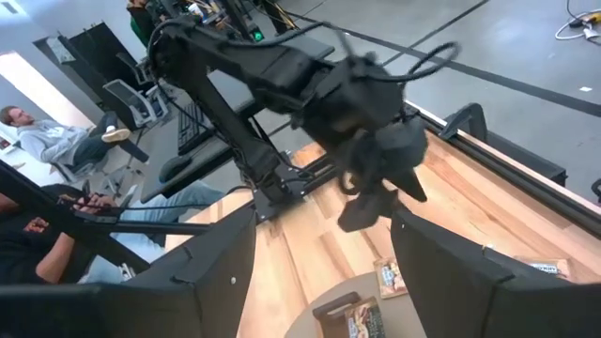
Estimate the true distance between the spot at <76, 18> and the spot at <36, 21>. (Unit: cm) 46.1 cm.
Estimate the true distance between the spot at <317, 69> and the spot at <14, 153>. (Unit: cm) 403.6 cm.
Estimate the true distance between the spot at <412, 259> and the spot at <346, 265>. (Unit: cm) 46.1 cm.
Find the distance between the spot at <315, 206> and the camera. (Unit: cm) 67.1 cm.
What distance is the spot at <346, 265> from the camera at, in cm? 52.8 cm.
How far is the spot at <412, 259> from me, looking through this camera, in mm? 92 mm.
